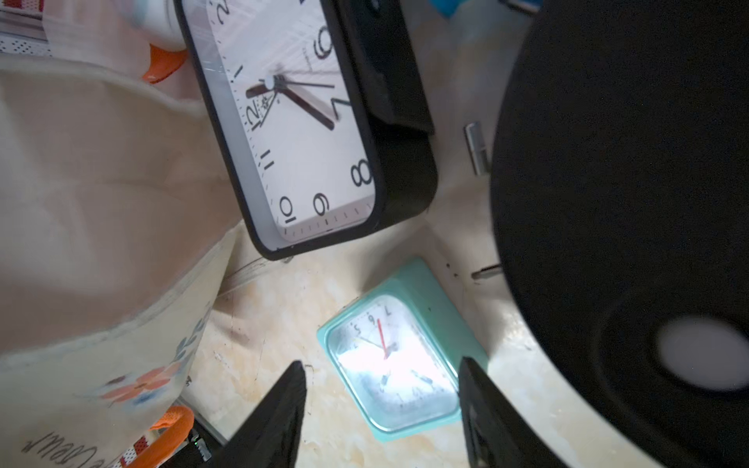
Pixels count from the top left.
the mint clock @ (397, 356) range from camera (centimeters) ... 11
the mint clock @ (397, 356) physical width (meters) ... 0.06
